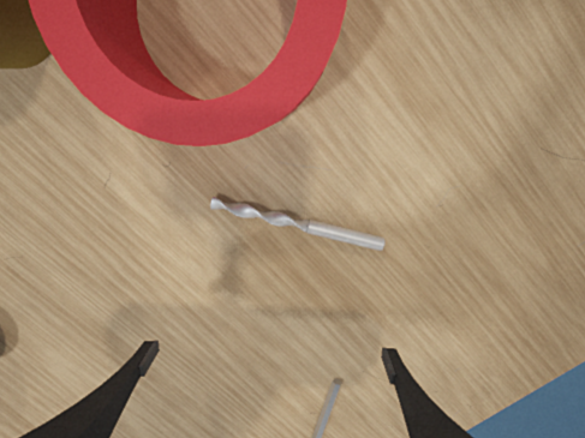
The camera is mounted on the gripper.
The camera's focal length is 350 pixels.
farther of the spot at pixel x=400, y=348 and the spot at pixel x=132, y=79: The spot at pixel x=400, y=348
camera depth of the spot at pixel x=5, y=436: 24.6 centimeters
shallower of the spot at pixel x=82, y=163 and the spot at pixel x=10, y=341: The spot at pixel x=82, y=163
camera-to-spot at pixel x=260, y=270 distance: 20.0 centimeters
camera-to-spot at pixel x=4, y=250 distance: 20.2 centimeters
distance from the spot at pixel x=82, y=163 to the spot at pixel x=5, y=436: 21.2 centimeters
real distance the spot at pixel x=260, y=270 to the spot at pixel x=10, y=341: 16.8 centimeters
